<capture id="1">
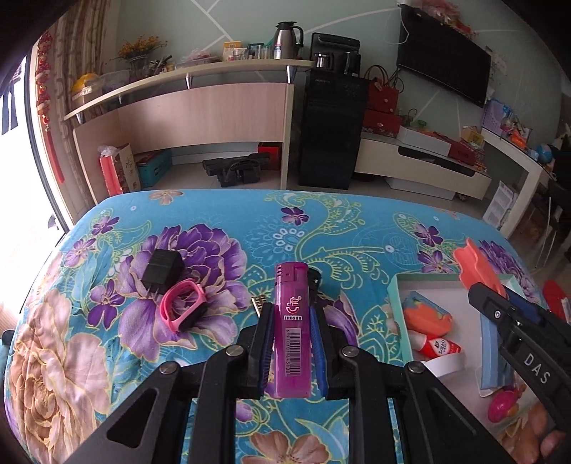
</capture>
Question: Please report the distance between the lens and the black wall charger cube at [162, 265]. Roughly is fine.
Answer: Approximately 0.23 meters

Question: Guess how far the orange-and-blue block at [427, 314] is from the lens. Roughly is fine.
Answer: Approximately 0.21 meters

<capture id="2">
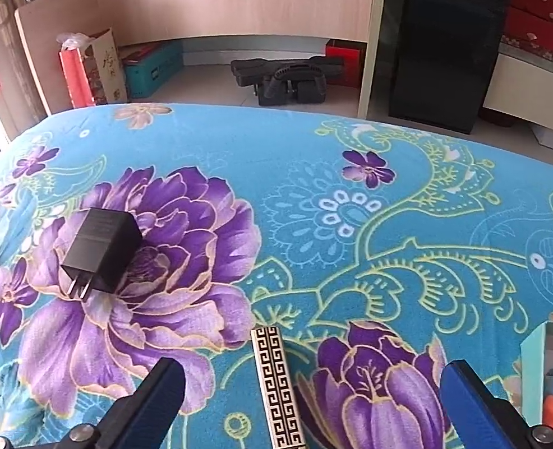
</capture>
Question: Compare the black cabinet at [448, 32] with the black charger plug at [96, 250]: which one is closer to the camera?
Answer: The black charger plug

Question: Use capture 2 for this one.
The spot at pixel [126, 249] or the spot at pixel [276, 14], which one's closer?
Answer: The spot at pixel [126, 249]

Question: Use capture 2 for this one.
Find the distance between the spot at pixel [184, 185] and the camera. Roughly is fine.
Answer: Approximately 0.28 meters

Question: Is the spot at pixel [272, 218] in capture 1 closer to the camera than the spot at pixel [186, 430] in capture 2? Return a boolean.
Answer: False

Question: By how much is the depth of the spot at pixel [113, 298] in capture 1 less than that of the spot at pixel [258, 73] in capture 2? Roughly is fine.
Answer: 0.91 meters

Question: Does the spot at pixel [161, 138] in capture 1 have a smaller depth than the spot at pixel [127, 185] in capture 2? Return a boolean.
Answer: False

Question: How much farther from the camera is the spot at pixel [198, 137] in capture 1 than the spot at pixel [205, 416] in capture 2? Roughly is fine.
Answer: 1.05 meters

